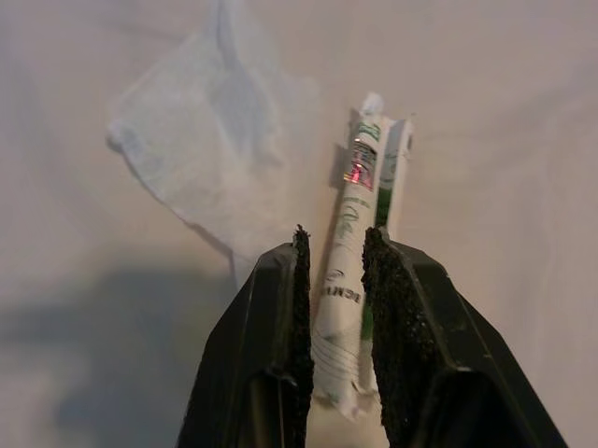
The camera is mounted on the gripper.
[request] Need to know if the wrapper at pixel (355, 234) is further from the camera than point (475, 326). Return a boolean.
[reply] True
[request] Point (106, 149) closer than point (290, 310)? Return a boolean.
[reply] False
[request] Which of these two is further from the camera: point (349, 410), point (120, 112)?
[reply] Point (120, 112).
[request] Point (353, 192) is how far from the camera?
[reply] Roughly 6.7 inches.
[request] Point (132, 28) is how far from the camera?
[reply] Roughly 7.1 inches.
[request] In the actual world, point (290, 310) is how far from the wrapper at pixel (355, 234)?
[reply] Roughly 3.7 inches.
